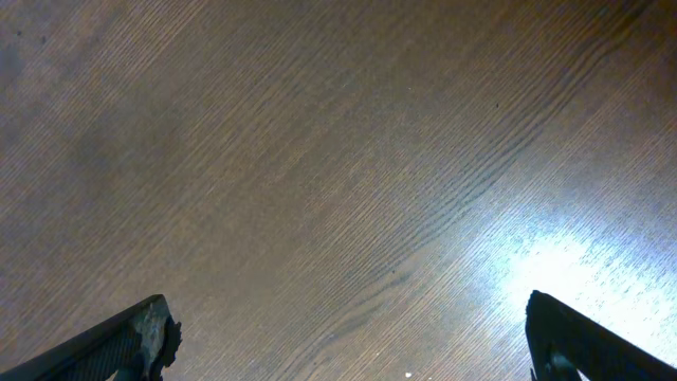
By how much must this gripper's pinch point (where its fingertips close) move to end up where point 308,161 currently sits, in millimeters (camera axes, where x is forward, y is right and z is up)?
(191, -22, 58)

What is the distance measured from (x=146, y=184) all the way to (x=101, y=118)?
2.60 inches

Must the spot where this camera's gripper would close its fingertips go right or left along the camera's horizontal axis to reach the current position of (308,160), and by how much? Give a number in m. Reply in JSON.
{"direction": "left", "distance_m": 0.022}

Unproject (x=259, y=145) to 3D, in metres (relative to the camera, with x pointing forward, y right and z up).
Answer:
(0.284, -0.063, 0.036)

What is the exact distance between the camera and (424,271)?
11.43 inches

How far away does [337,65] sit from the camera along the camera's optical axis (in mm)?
286

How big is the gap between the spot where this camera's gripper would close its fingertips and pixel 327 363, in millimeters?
223

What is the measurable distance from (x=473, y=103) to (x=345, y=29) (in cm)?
12.5

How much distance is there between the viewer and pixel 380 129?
28.8 cm

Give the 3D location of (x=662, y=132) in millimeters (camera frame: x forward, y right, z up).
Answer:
(298, 286, 49)

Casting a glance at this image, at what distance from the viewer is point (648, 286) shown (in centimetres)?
29.9

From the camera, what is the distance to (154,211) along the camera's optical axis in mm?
281

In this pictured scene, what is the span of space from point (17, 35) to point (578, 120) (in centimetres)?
47.3

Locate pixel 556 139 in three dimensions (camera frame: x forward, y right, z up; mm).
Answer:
(294, 191, 43)

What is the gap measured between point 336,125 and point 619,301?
0.291 m

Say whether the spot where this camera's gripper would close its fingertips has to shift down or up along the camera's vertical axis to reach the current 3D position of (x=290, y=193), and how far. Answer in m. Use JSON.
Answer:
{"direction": "up", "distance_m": 0.032}

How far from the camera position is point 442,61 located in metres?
0.290

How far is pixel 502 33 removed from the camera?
292 millimetres

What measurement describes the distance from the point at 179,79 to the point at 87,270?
174 millimetres

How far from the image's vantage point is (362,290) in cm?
28.8

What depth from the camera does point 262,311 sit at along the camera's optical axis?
28.5cm

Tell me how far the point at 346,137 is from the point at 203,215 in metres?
0.135
